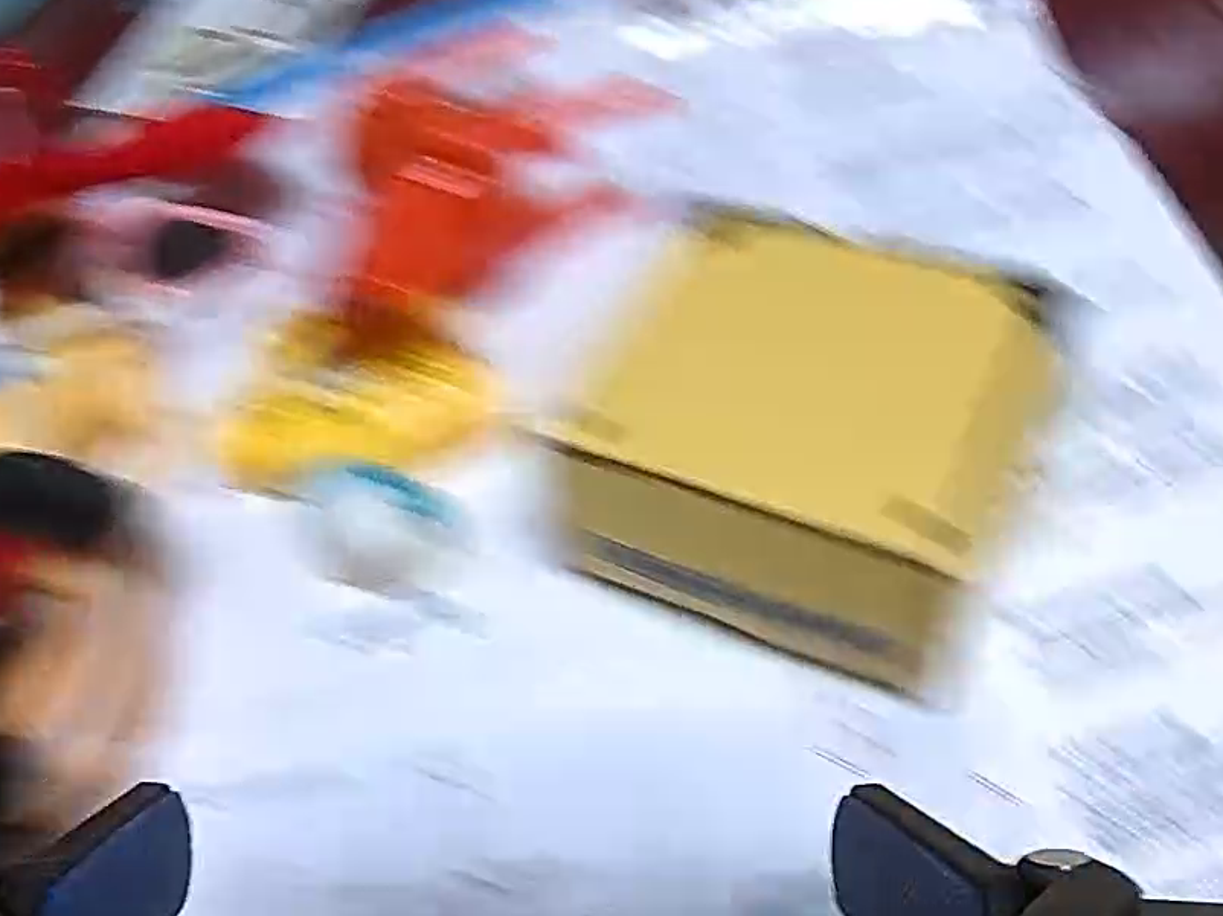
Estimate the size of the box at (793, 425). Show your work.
Actual size ≈ 10.3 cm
Edge pixels: (718, 619), (863, 247)
Size in pixels = √((863 − 718)² + (619 − 247)²) = 399 px
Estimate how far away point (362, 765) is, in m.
0.302
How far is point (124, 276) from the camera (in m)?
0.398
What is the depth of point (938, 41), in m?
0.397
